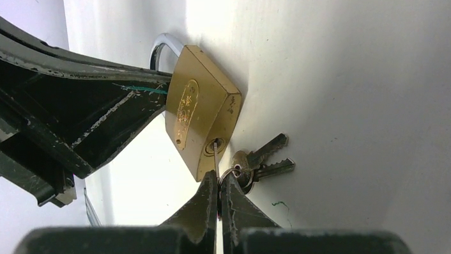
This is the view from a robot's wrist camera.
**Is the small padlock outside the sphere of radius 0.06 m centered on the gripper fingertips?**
no

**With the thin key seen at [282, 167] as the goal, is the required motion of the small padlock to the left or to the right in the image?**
right

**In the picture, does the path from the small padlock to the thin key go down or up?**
down

